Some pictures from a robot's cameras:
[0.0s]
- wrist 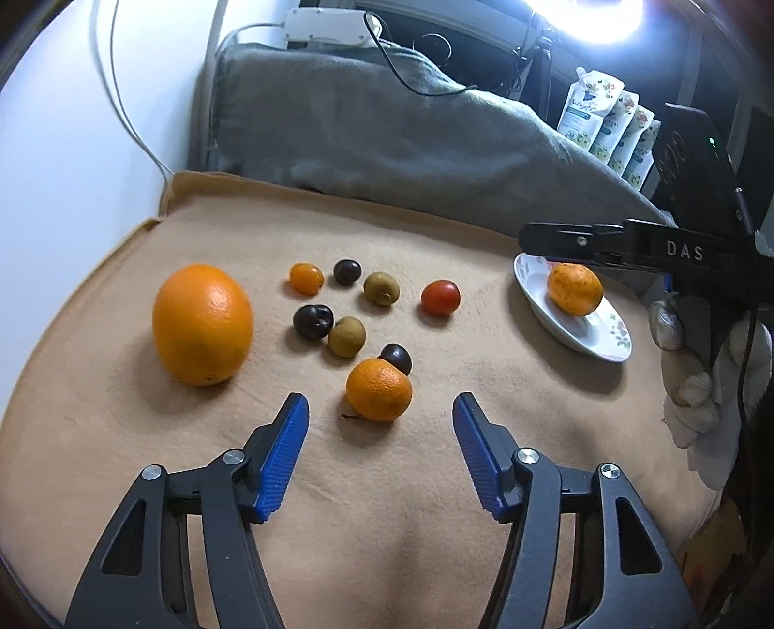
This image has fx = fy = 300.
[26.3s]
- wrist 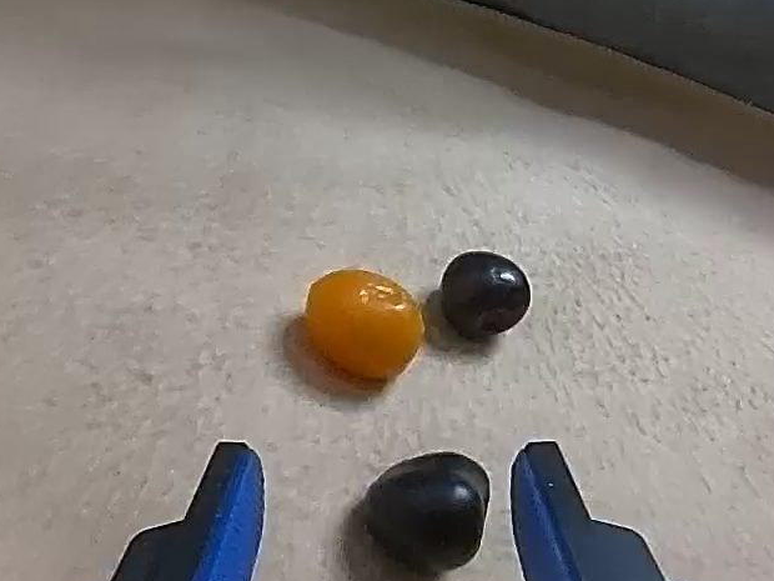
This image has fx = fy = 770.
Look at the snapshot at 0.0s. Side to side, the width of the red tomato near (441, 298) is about thirty-four millimetres.
